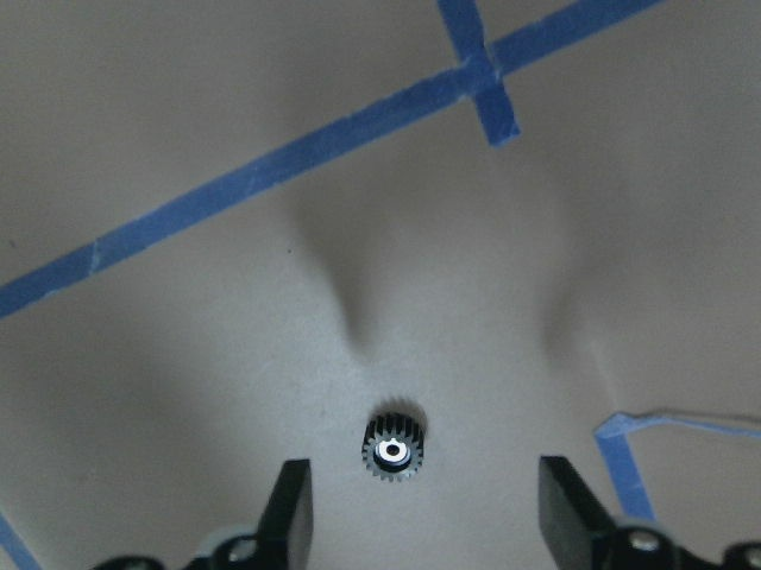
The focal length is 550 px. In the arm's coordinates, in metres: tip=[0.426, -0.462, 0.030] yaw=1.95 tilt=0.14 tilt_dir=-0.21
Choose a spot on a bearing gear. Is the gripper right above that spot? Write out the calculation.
Bearing gear: pixel (392, 445)
Going straight down, the gripper lands at: (424, 421)
Offset right in the picture: about -0.012 m
Offset up in the picture: about -0.007 m
Picture right, in the arm's axes = (cos(yaw), sin(yaw)) = (cos(1.95), sin(1.95)) = (-0.370, 0.929)
Picture up, in the arm's axes = (-sin(yaw), cos(yaw)) = (-0.929, -0.370)
Move = offset right * picture right + offset up * picture up = -0.012 * (-0.370, 0.929) + (-0.007) * (-0.929, -0.370) = (0.011, -0.009) m
Goal = tip + move = (0.426, -0.462) + (0.011, -0.009) = (0.437, -0.471) m
Length of the move = sqrt(0.011^2 + (-0.009)^2) = 0.014 m
Lined up (within 0.02 m)? 0.014 < 0.02, so yes
